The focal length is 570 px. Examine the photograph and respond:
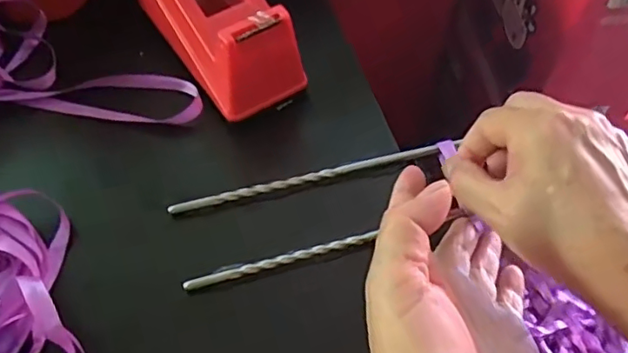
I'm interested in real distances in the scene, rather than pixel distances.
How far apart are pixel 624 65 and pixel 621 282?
0.327m

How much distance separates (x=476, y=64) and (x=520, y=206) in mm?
431

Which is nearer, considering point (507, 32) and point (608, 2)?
point (608, 2)

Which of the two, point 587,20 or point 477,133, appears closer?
point 477,133

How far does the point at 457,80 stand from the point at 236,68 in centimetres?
48.2

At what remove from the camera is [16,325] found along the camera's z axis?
0.967 feet

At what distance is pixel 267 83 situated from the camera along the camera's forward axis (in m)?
0.363

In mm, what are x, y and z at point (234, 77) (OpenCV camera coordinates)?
(-48, -60, 344)

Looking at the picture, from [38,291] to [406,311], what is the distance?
0.184m

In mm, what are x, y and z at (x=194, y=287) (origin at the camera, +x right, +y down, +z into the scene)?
(-65, 61, 312)

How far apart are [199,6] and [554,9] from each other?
30.4cm

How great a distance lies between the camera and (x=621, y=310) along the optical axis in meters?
0.244

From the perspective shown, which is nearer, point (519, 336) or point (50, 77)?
point (519, 336)

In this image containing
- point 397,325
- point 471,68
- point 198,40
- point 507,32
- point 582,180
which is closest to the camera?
point 397,325

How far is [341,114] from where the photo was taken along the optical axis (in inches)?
17.82

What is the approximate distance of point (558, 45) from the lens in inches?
18.97

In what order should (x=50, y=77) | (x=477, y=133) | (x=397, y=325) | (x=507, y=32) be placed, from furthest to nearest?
(x=507, y=32) → (x=50, y=77) → (x=477, y=133) → (x=397, y=325)

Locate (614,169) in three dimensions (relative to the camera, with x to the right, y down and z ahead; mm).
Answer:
(137, -3, 259)

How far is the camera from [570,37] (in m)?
0.469

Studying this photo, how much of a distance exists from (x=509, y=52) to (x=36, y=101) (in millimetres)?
431

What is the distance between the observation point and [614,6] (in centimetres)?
43.8

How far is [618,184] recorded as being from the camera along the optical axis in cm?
25.5

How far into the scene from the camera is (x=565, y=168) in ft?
0.845
